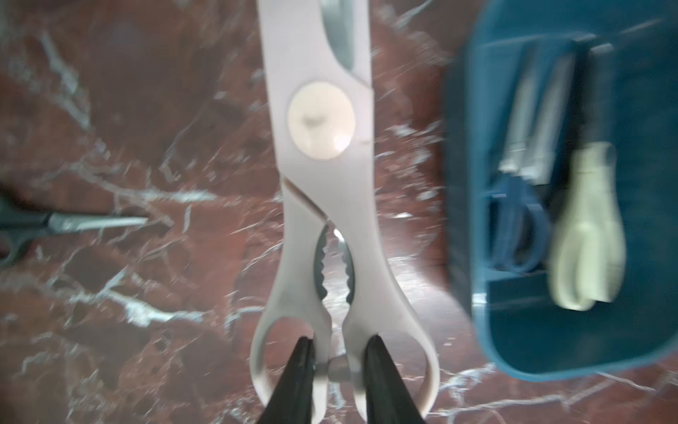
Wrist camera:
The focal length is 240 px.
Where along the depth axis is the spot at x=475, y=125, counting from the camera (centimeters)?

About 13.6 cm

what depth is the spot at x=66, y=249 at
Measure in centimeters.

About 20.1 cm

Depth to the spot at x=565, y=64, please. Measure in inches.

About 7.6 in

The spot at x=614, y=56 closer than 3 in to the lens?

No

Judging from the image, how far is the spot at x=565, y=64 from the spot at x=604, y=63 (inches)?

About 1.2 in

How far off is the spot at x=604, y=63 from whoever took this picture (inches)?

About 7.6 in

